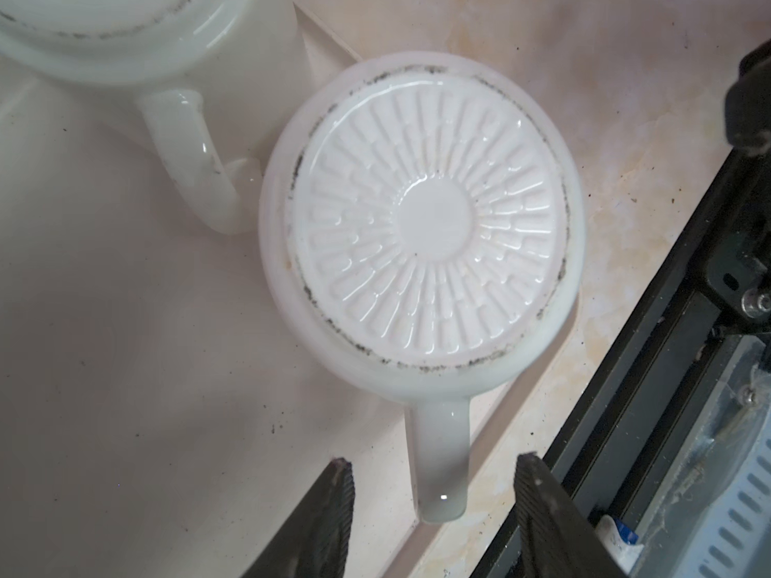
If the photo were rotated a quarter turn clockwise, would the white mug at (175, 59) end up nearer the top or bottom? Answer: top
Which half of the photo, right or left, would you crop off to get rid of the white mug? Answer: left
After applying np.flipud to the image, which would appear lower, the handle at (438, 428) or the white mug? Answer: the white mug
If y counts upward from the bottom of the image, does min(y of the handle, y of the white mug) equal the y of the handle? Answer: yes
